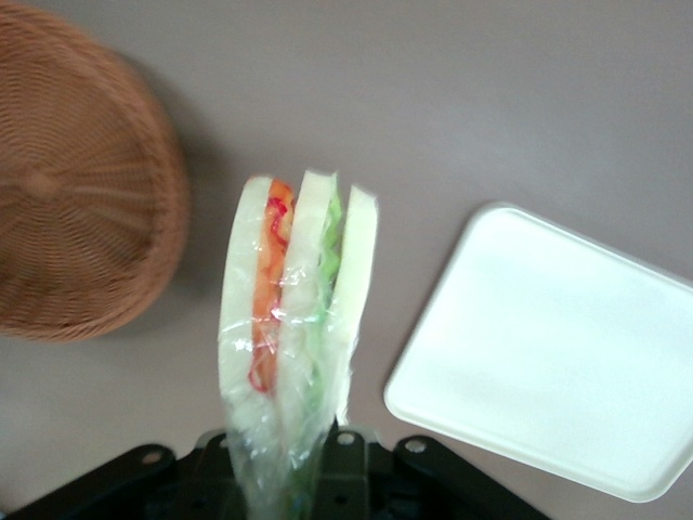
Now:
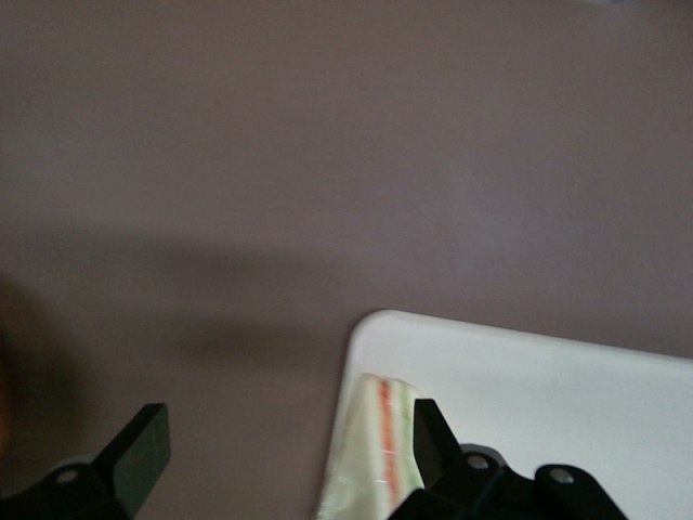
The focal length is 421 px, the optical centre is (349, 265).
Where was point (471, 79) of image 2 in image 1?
[666, 35]
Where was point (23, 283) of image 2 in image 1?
[238, 122]
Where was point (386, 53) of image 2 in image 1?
out of view
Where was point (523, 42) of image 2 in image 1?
out of view
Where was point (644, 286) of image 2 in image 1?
out of view
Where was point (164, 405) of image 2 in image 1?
on the gripper
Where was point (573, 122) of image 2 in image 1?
out of view
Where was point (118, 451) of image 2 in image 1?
on the gripper
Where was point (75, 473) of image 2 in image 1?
on the gripper
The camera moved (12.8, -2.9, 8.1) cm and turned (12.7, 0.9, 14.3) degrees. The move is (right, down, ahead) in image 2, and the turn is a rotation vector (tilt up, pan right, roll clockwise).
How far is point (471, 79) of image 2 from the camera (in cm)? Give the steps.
In image 1: (666, 35)
Lens distortion: small
Without the rotation = (666, 35) rotated by (-12.7, -0.9, -14.3) degrees = (576, 86)
Parallax in x = 576 - 471 = 105 px
Pixels from centre = 576 - 349 = 227 px
Depth = (focal length · move right - pixels from centre · move ahead) / parallax = (421 · 12.8 - 227 · 8.1) / 105 = (5388.8 - 1838.7) / 105 = 3550.1 / 105 = 33.8 cm
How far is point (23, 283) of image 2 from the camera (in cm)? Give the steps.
In image 1: (238, 122)
Lens distortion: small
Without the rotation = (238, 122) rotated by (-12.7, -0.9, -14.3) degrees = (216, 250)
Parallax in x = 216 - 23 = 193 px
Pixels from centre = 216 - 349 = -133 px
Depth = (focal length · move right - pixels from centre · move ahead) / parallax = (421 · 12.8 - (-133) · 8.1) / 193 = (5388.8 - (-1077.3)) / 193 = 6466.1 / 193 = 33.5 cm
